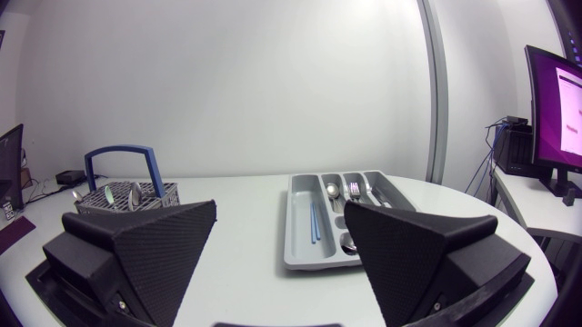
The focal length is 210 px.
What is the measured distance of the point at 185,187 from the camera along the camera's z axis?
0.687 metres

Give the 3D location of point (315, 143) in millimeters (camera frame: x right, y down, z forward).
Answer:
(127, -35, 803)

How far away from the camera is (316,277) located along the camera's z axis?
278mm

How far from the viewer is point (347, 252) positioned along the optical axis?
1.003 ft

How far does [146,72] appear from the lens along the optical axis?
71.2 cm

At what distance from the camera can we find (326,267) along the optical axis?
27.3cm

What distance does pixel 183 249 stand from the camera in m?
0.073

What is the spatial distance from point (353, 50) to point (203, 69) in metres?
0.601

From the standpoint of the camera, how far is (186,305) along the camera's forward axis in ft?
0.695

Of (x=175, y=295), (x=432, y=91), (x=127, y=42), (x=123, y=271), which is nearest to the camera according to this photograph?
(x=123, y=271)

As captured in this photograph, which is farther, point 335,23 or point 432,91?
point 335,23

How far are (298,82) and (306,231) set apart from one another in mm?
548

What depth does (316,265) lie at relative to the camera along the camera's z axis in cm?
27.3

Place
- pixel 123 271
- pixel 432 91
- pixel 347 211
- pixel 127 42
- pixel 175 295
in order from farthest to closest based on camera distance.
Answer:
pixel 127 42, pixel 432 91, pixel 347 211, pixel 175 295, pixel 123 271

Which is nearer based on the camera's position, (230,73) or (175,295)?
(175,295)

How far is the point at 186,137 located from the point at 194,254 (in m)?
0.790

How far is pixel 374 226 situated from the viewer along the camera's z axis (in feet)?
0.269

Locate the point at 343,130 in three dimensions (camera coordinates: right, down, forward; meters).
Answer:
(0.240, -0.090, 0.794)

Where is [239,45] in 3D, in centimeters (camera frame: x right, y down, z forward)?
(-16.6, -41.4, 71.0)

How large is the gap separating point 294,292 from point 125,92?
3.308ft

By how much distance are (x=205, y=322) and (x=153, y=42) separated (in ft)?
3.222

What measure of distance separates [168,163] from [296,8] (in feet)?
2.746

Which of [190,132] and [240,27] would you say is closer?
[240,27]
